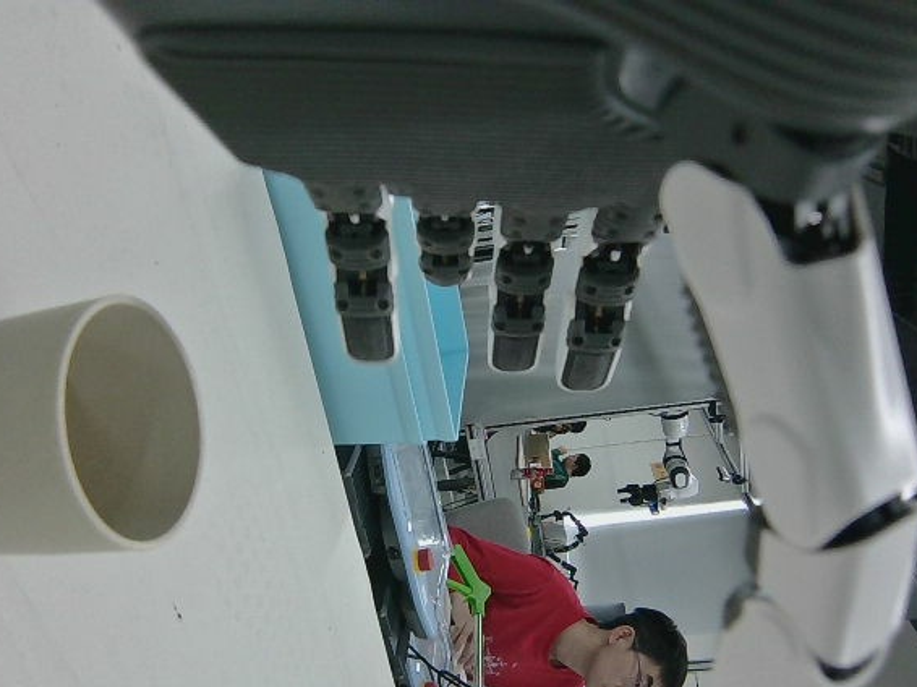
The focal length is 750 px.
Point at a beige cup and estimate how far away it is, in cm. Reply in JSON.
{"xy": [39, 433], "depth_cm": 19.3}
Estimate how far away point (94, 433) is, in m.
0.27
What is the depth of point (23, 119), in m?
0.35
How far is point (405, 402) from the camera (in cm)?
72.2
